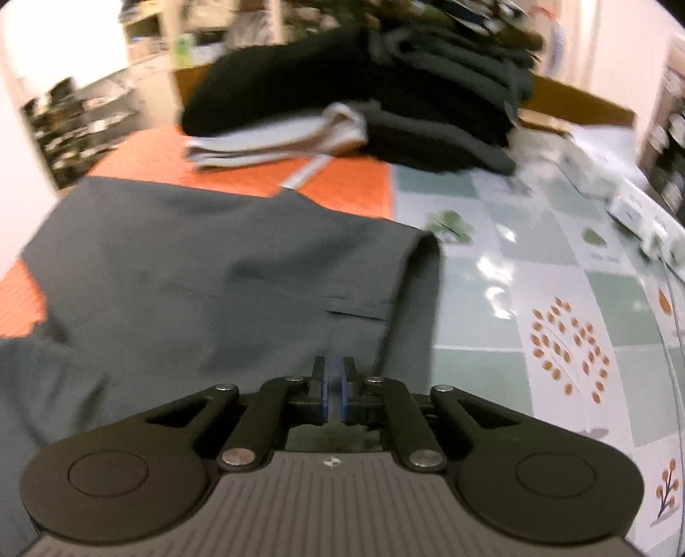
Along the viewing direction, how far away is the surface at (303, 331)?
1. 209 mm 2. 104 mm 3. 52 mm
1
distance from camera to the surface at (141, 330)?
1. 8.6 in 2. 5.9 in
1
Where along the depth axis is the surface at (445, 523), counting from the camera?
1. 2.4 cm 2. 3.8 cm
2
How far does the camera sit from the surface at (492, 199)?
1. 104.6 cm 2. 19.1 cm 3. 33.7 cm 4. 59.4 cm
3
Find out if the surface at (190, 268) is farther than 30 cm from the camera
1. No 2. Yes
1
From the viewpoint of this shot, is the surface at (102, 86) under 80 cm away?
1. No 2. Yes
1
